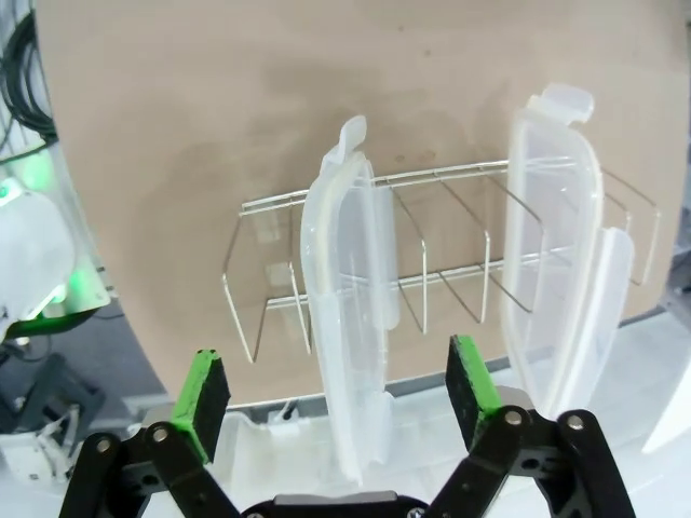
camera depth of the rack @ (425, 277) ... 32.9 centimetres.
depth to pixel (73, 135) ... 25.5 centimetres.
pixel (459, 395) distance from lens ... 11.7 centimetres.
pixel (252, 311) distance from viewpoint ... 33.4 centimetres.
distance between the rack @ (425, 277) and pixel (609, 319) ... 17.8 centimetres.
nearer item, pixel (609, 319) vs pixel (117, 116) ... Pixel (609, 319).
